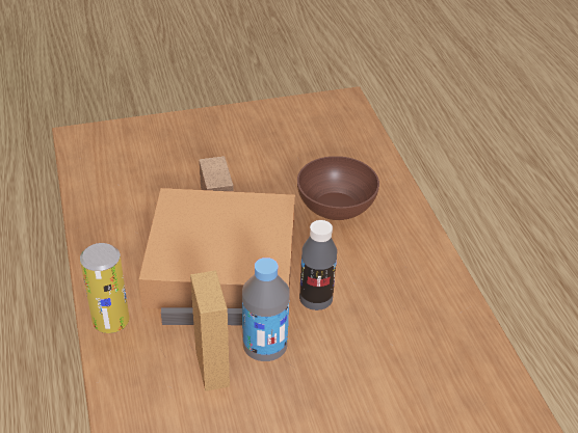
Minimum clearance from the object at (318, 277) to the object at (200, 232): 0.015 meters
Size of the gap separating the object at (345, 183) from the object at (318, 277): 0.121 meters
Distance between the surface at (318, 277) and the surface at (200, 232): 0.200 meters
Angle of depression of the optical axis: 41 deg
